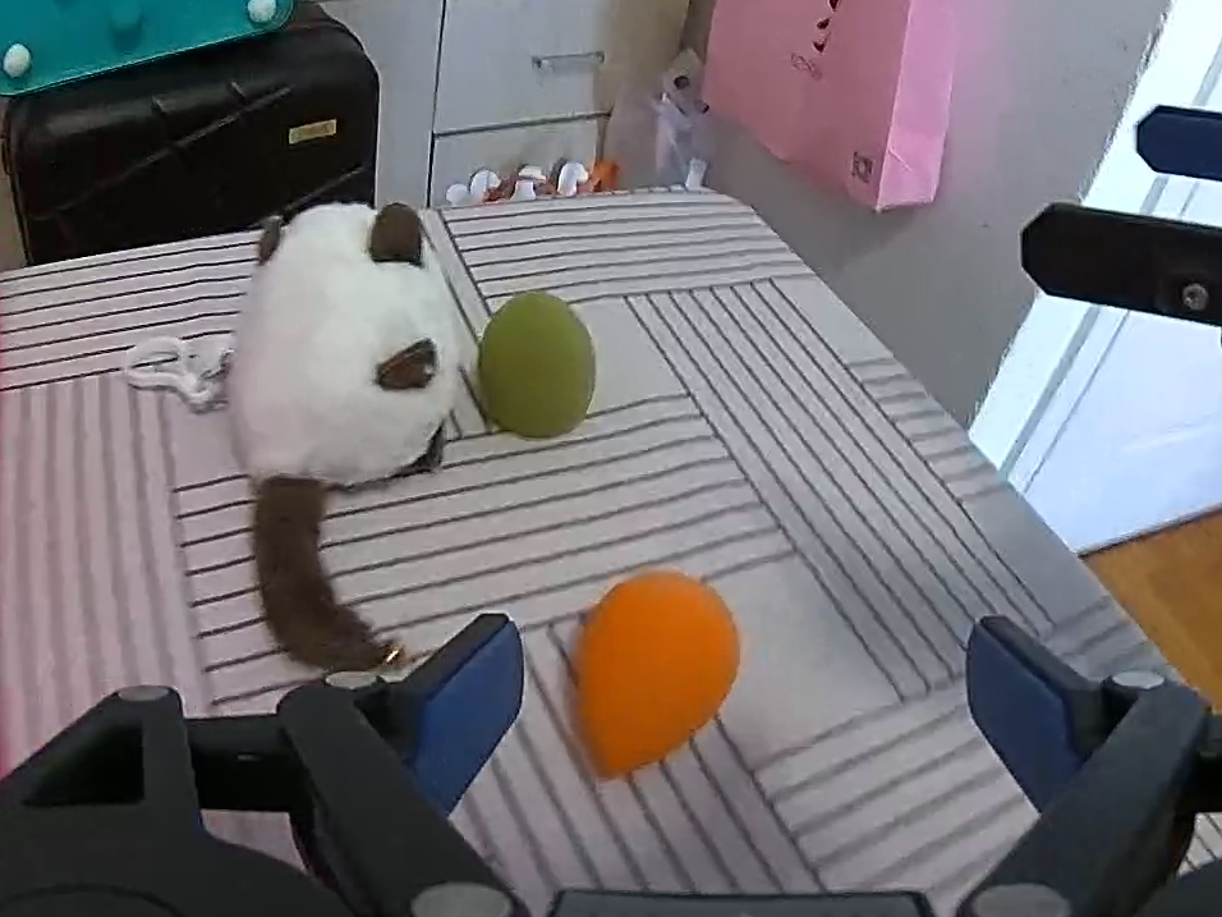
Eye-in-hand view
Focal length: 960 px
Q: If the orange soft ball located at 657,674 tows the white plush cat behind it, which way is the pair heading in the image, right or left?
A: Right.
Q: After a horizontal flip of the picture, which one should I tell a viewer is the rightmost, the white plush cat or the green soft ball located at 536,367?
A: The white plush cat.
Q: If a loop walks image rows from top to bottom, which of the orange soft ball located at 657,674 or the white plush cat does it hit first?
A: The white plush cat.
